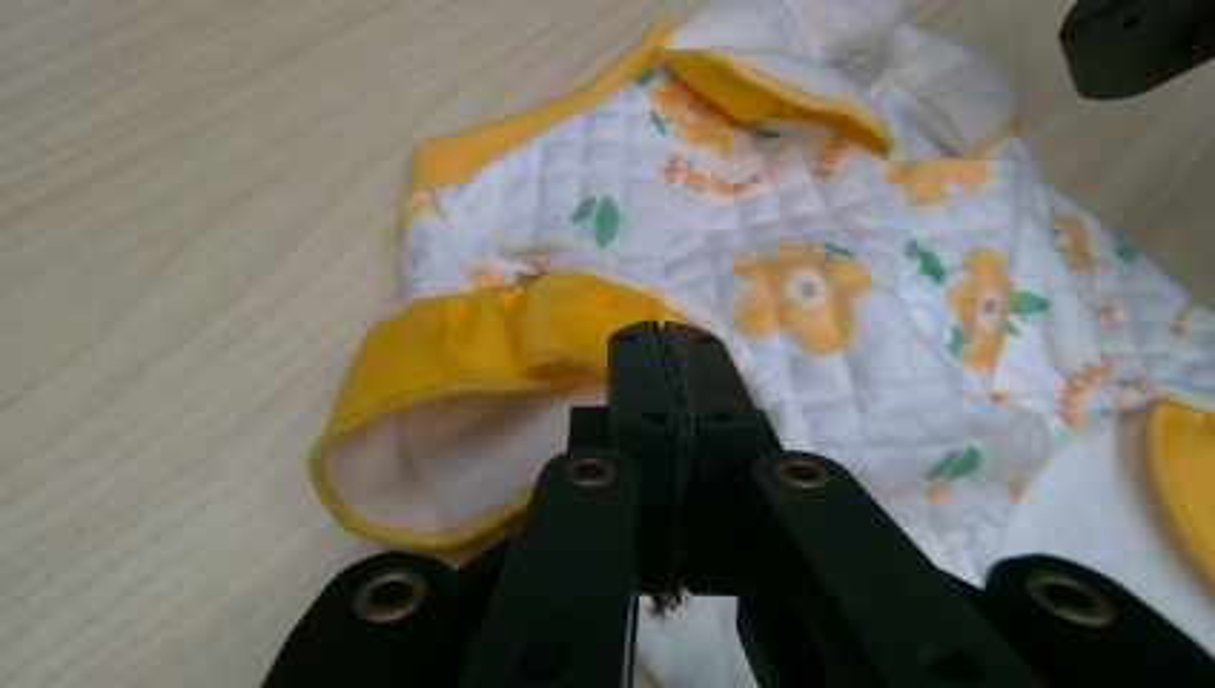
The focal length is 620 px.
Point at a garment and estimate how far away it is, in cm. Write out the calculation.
Position in the image: (783, 193)
Edges: (402, 260), (1197, 306)
Size in pixels = sqrt((1197 - 402)^2 + (306 - 260)^2) = 796 px
True size ≈ 22.5 cm
Depth = focal length * true size / size in pixels = 620 * 22.5 / 796 = 17.5 cm
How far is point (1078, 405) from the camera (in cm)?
15.6
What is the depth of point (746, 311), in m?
0.134
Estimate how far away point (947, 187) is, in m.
0.155
